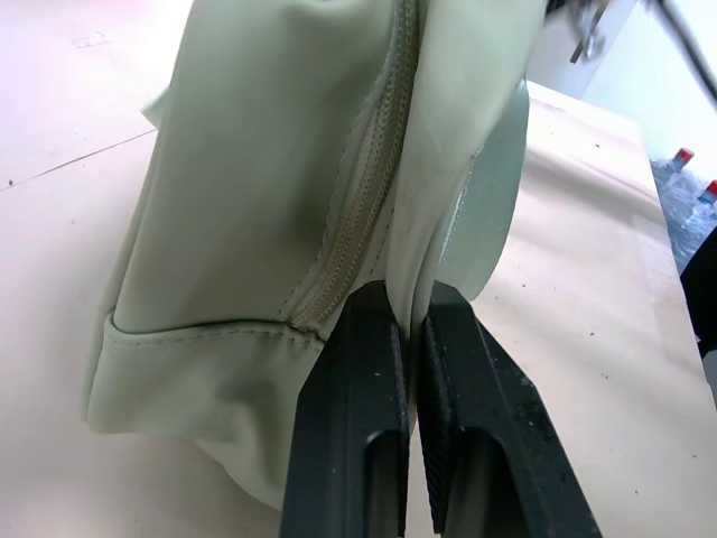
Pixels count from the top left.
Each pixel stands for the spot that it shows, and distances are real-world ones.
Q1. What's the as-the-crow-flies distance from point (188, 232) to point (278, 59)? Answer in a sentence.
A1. In the real scene, point (188, 232) and point (278, 59) are separated by 3.7 cm, point to point.

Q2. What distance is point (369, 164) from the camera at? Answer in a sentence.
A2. Along the camera's viewing axis, point (369, 164) is 8.8 cm out.

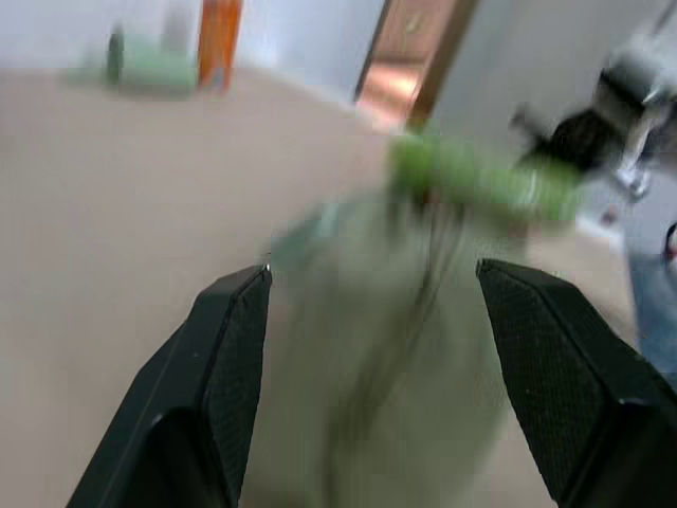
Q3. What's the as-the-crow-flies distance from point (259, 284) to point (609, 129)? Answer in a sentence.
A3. In the real scene, point (259, 284) and point (609, 129) are separated by 30.4 cm, point to point.

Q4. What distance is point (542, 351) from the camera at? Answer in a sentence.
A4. Along the camera's viewing axis, point (542, 351) is 7.2 cm out.

